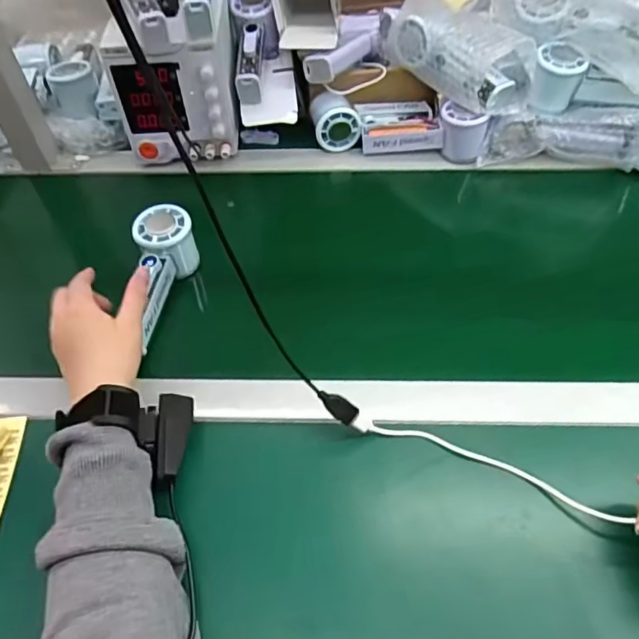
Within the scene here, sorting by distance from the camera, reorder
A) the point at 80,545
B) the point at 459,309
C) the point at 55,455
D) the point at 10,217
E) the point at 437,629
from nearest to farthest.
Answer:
the point at 80,545, the point at 55,455, the point at 437,629, the point at 10,217, the point at 459,309

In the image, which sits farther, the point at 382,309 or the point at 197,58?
the point at 382,309

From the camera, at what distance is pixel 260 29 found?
2.213 ft

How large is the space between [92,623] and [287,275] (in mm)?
737

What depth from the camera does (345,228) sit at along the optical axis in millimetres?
983

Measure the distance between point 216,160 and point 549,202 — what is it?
455 millimetres

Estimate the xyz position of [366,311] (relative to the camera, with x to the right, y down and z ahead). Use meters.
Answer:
(0.088, -0.014, 1.015)

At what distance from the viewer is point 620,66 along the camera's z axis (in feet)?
1.881

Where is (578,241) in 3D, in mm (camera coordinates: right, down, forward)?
(378, -113, 795)

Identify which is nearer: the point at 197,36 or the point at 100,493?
the point at 100,493

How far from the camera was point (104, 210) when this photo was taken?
0.807 m

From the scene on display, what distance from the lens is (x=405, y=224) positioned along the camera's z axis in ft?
3.161

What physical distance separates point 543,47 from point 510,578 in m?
0.544

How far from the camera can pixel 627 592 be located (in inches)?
15.10

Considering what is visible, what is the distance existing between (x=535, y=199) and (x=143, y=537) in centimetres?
65.1

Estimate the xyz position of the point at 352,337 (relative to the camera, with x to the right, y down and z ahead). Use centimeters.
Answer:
(6.1, 3.3, 101.9)

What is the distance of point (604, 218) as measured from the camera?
74.4cm

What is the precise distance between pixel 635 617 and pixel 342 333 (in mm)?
690

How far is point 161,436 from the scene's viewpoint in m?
0.420

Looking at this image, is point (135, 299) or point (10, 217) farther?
point (10, 217)

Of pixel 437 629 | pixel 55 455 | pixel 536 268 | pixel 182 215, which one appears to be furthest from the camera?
pixel 536 268

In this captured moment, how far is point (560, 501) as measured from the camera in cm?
41.8

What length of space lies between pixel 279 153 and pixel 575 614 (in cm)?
58.8
